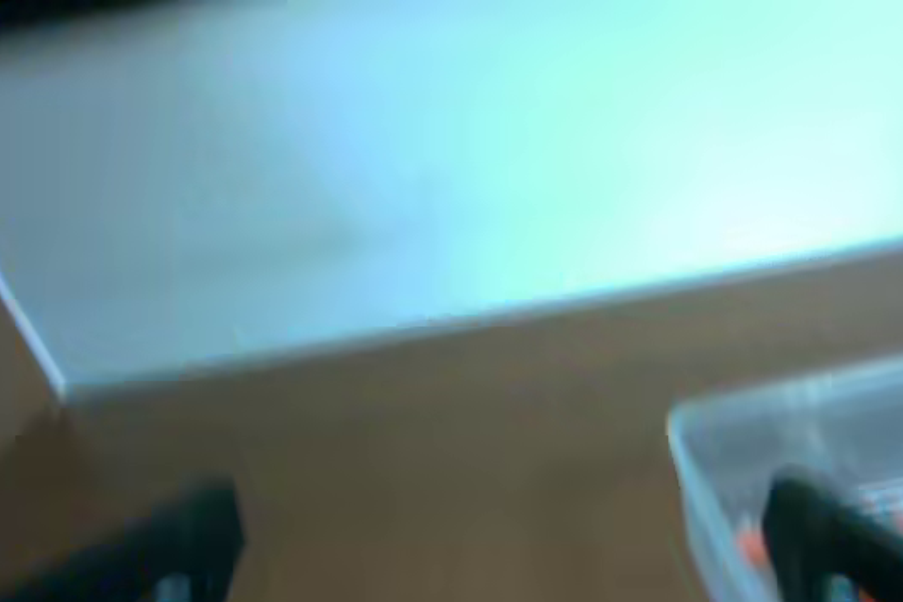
How far is it, along the gripper's heading, from the fingertips to the container @ (846, 424)?
Options: 20.4 centimetres | 12.0 centimetres
Answer: 20.4 centimetres
Where's the container @ (846, 424) relative to the claw, left or right?
Options: left | right
Answer: right
